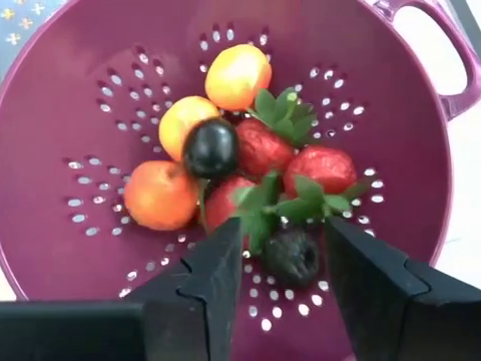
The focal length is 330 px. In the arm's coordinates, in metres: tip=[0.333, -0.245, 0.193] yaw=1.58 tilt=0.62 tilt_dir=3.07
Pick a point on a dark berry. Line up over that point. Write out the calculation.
Dark berry: at (292, 256)
Spot straight below the gripper: (281, 239)
Offset right in the image ≈ 0.004 m
Offset up in the image ≈ -0.007 m
Image right, in the arm's axes = (cos(yaw), sin(yaw)) = (cos(1.58), sin(1.58)) = (-0.009, 1.000)
Image up, in the arm's axes = (-sin(yaw), cos(yaw)) = (-1.000, -0.009)
Move = offset right · image right + offset up · image up = 0.004 · (-0.009, 1.000) + (-0.007) · (-1.000, -0.009) = (0.007, 0.004) m
New position = tip + move = (0.333, -0.245) + (0.007, 0.004) = (0.340, -0.241) m
Length of the move = √(0.007² + 0.004²) = 0.008 m
Lined up to begin with (within 0.02 m)? 0.008 < 0.02, so yes
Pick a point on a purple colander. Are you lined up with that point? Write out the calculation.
Purple colander: at (29, 110)
Spot straight below the gripper: (281, 239)
Offset right in the image ≈ -0.089 m
Offset up in the image ≈ 0.040 m
Image right, in the arm's axes = (cos(yaw), sin(yaw)) = (cos(1.58), sin(1.58)) = (-0.009, 1.000)
Image up, in the arm's axes = (-sin(yaw), cos(yaw)) = (-1.000, -0.009)
Move = offset right · image right + offset up · image up = -0.089 · (-0.009, 1.000) + 0.040 · (-1.000, -0.009) = (-0.039, -0.089) m
New position = tip + move = (0.333, -0.245) + (-0.039, -0.089) = (0.294, -0.334) m
Length of the move = √((-0.039)² + (-0.089)²) = 0.097 m
Lined up (within 0.02 m)? 0.097 ≥ 0.02, so no
